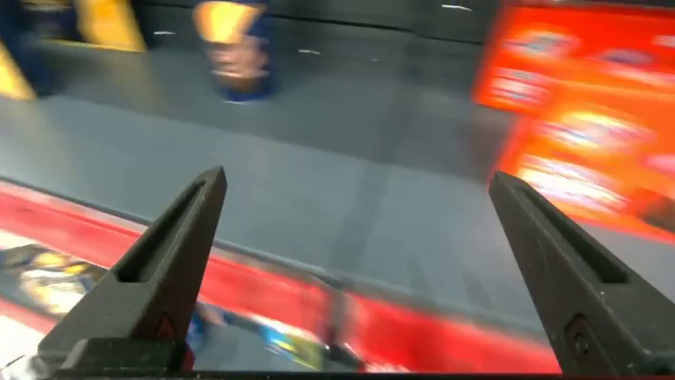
Of the shelf deck at column 315, row 211 and the chip can at column 234, row 48, the one nearer the lens is the shelf deck.
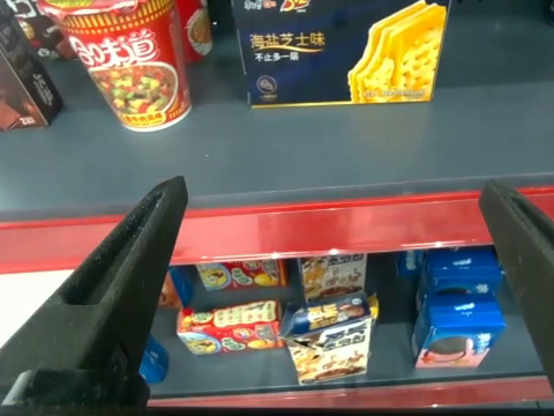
Of the spot at pixel column 38, row 230 and the spot at pixel column 469, row 299, the one nearer the lens is the spot at pixel column 38, row 230.
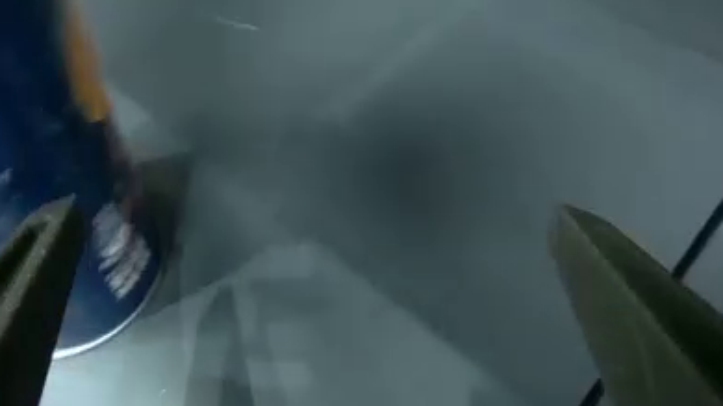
Of the spot at pixel column 544, row 329 and the spot at pixel column 76, row 125, the one nearer the lens is the spot at pixel column 76, row 125.
